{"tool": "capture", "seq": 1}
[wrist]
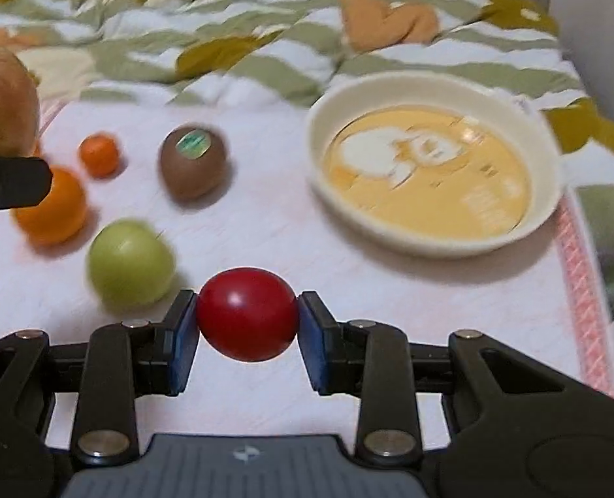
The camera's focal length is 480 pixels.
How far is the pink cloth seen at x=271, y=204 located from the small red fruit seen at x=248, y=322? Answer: 0.226 m.
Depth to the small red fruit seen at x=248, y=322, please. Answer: 0.131 m.
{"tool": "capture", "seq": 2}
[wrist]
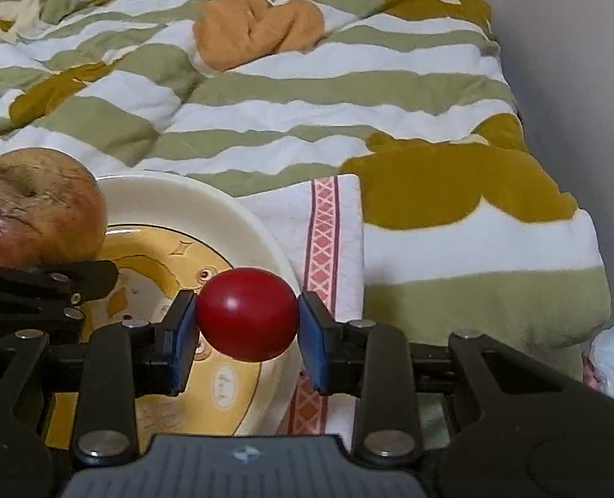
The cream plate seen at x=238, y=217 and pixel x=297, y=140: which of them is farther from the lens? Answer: Pixel x=297, y=140.
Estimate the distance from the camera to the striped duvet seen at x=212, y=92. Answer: 0.686 m.
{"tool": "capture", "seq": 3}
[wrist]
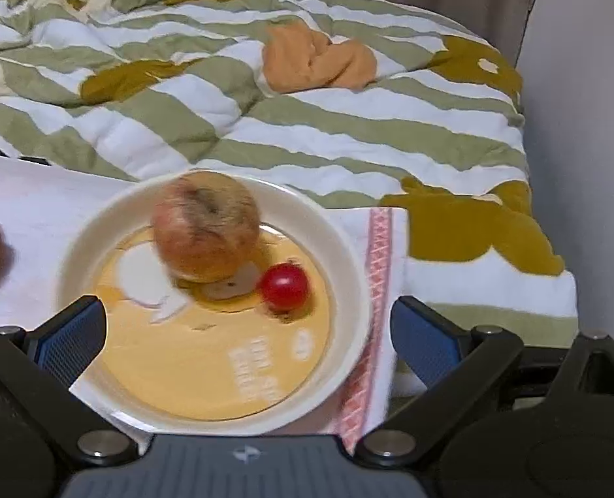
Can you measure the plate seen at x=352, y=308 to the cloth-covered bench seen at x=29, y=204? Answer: 0.266 m.
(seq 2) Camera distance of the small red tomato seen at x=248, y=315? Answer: 0.133 m.
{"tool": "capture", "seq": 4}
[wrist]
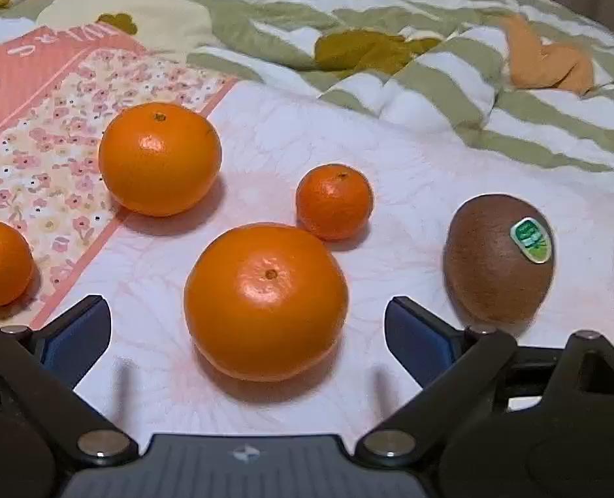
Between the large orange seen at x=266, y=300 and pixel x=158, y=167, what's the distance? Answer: 0.084 m.
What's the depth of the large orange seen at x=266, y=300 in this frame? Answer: 0.157 m.
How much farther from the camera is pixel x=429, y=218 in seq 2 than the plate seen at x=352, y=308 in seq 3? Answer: 0.100 m.
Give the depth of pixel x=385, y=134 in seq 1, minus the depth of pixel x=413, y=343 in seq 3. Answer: 0.265 m.
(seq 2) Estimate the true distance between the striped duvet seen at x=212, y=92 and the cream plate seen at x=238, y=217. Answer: 0.500 m.
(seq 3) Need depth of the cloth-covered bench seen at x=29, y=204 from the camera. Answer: 0.349 m.
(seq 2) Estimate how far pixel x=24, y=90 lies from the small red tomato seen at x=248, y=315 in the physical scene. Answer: 0.755 m.
